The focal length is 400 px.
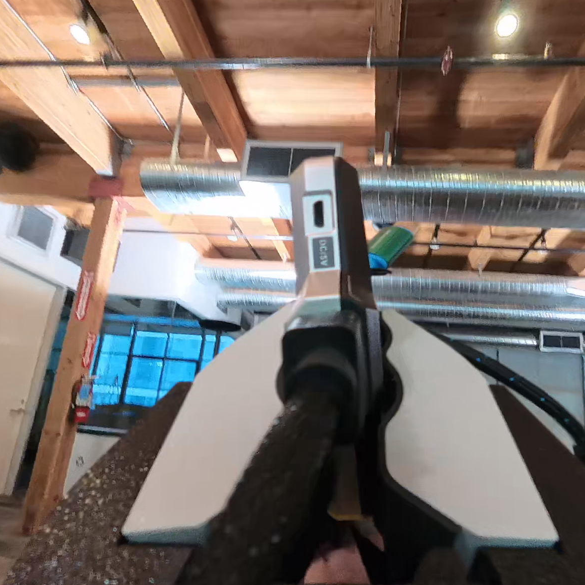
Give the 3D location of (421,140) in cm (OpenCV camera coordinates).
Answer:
(112.4, -123.3, 347.2)

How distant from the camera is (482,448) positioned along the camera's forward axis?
0.231ft

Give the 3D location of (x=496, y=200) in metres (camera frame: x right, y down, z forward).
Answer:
(1.404, -0.597, 2.687)

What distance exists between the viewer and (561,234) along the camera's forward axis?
4387 mm

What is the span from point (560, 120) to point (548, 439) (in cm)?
341.0

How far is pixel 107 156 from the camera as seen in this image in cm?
395.7

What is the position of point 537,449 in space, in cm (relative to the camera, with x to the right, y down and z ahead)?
(4.7, 3.0, 6.9)

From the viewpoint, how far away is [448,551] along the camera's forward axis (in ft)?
0.176

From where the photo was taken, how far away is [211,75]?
300.1 cm

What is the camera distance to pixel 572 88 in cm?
257.3

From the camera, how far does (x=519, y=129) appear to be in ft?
10.427

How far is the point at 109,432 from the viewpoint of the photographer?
4.354m

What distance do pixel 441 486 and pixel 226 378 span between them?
5.3 cm

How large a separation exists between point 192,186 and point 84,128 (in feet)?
4.042

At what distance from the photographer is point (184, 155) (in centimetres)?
403.3
